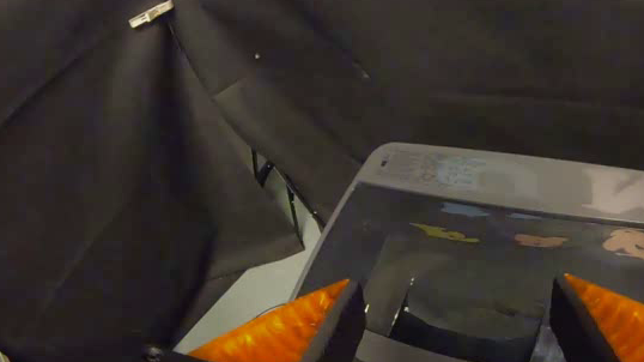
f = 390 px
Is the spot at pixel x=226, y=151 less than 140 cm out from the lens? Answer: yes
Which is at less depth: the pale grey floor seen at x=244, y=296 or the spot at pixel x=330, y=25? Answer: Closer: the spot at pixel x=330, y=25
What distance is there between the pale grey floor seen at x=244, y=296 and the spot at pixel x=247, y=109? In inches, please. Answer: Just about 33.4 in.
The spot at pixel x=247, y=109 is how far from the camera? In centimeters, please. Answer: 99.1 cm.
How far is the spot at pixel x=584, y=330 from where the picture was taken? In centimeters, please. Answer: 9.6 cm or so.
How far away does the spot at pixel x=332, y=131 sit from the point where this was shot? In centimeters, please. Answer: Looks like 94.0 cm.
